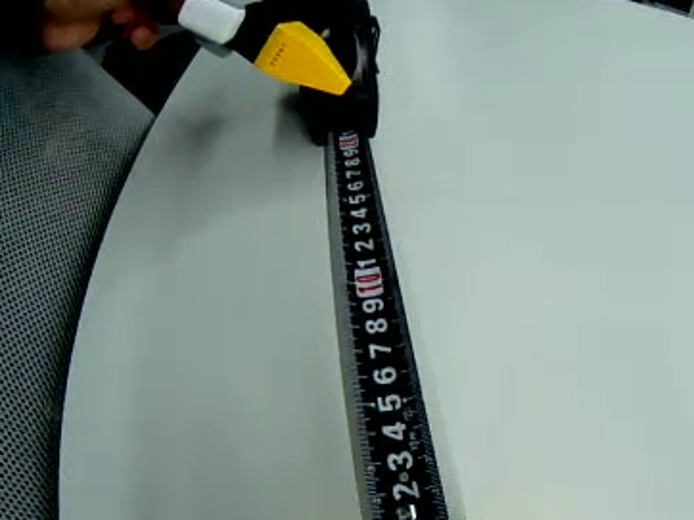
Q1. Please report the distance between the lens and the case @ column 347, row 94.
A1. About 0.215 m

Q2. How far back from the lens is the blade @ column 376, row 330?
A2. About 0.146 m

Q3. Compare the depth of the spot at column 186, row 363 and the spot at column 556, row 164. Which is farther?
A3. The spot at column 556, row 164

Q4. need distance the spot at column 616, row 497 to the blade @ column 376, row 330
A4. About 0.109 m

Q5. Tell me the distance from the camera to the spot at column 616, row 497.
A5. About 0.101 m

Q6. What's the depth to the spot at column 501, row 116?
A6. About 0.241 m

